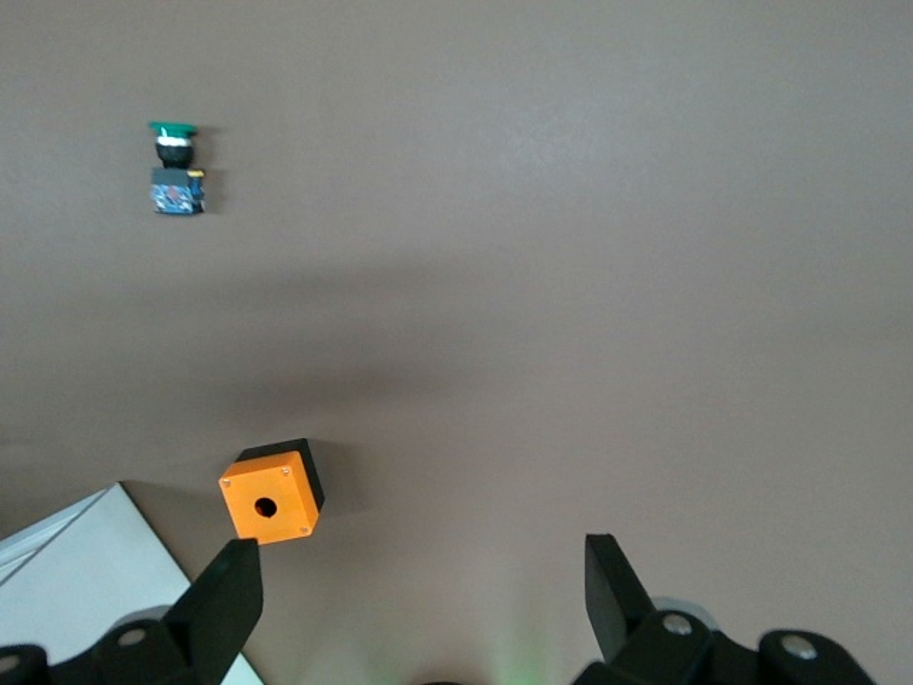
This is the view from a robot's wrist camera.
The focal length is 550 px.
From the image, the width of the orange box is estimated at 9.1 cm.
